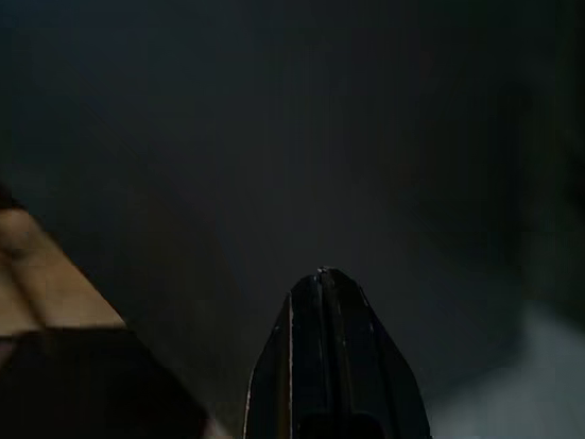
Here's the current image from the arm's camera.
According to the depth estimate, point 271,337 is 83 millimetres from the camera.
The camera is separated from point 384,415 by 70 millimetres.
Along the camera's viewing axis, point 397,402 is 74 millimetres out.
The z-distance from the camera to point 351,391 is 73 millimetres.
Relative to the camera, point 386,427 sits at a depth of 68 millimetres.
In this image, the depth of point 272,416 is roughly 69 millimetres.
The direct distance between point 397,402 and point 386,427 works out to 6 millimetres.
